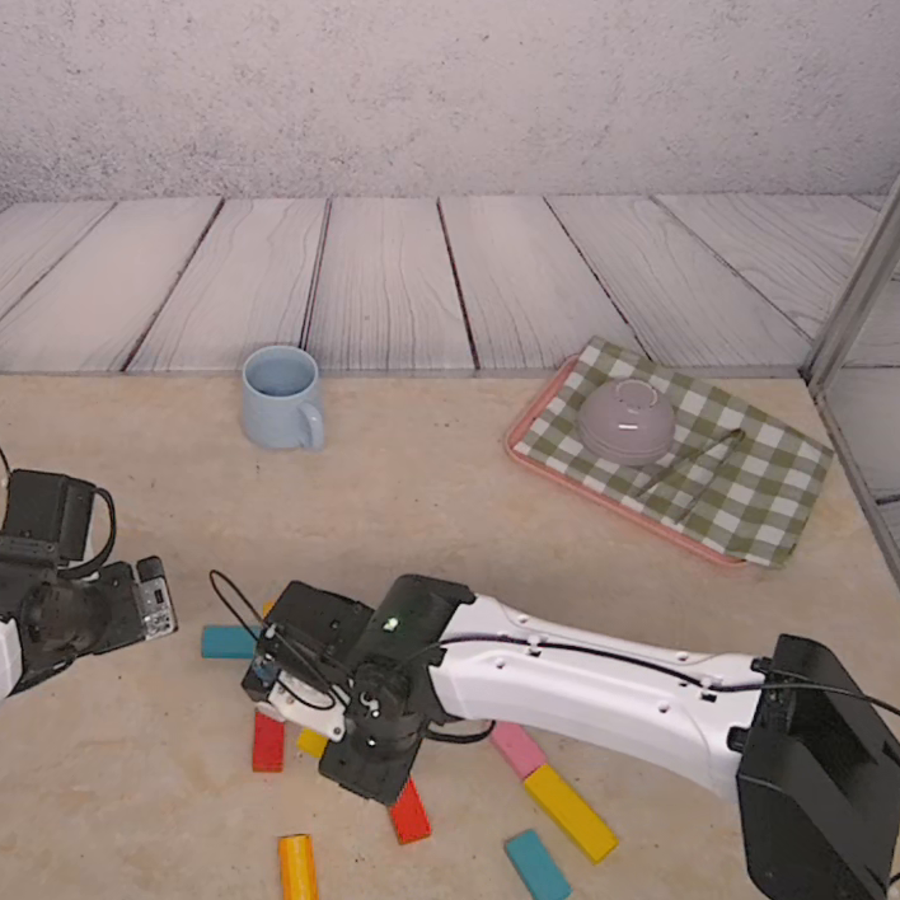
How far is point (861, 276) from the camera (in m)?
1.138
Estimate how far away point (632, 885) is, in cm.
83.6
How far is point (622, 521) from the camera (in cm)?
108.7
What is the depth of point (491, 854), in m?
0.855
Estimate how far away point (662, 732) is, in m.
0.496
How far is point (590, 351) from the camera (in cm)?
123.9
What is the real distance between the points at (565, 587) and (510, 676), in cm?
51.0
